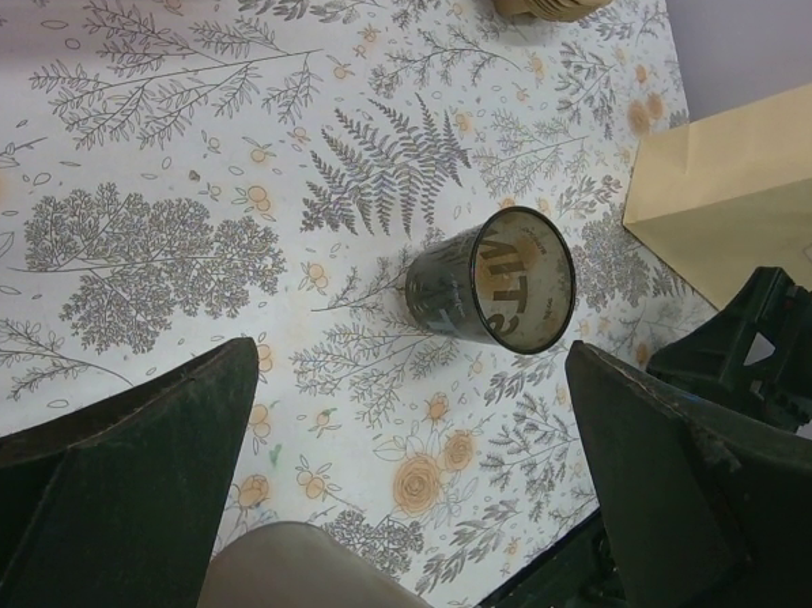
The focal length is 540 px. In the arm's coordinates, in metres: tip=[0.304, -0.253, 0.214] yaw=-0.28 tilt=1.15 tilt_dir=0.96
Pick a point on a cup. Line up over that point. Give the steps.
Cup: at (497, 283)
Where the gripper would land: (214, 363)
Offset right in the picture: about 0.185 m
Offset up in the picture: about 0.061 m
Picture right, in the arm's axes = (cos(yaw), sin(yaw)) = (cos(-0.28), sin(-0.28)) = (0.961, -0.276)
Picture up, in the arm's axes = (-sin(yaw), cos(yaw)) = (0.276, 0.961)
Move = offset right * picture right + offset up * picture up = 0.185 * (0.961, -0.276) + 0.061 * (0.276, 0.961) = (0.195, 0.008) m
New position = tip + move = (0.304, -0.253) + (0.195, 0.008) = (0.499, -0.245) m
Distance to move = sqrt(0.195^2 + 0.008^2) = 0.195 m
Lined up before moving (within 0.02 m)? 0.195 >= 0.02, so no
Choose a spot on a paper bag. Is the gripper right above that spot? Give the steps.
Paper bag: at (735, 189)
Where the gripper would land: (214, 363)
Offset right in the picture: about 0.388 m
Offset up in the picture: about 0.153 m
Picture right, in the arm's axes = (cos(yaw), sin(yaw)) = (cos(-0.28), sin(-0.28)) = (0.961, -0.276)
Picture up, in the arm's axes = (-sin(yaw), cos(yaw)) = (0.276, 0.961)
Move = offset right * picture right + offset up * picture up = 0.388 * (0.961, -0.276) + 0.153 * (0.276, 0.961) = (0.415, 0.040) m
New position = tip + move = (0.304, -0.253) + (0.415, 0.040) = (0.719, -0.213) m
Distance to move = sqrt(0.415^2 + 0.040^2) = 0.417 m
Lined up (within 0.02 m)? 0.417 >= 0.02, so no
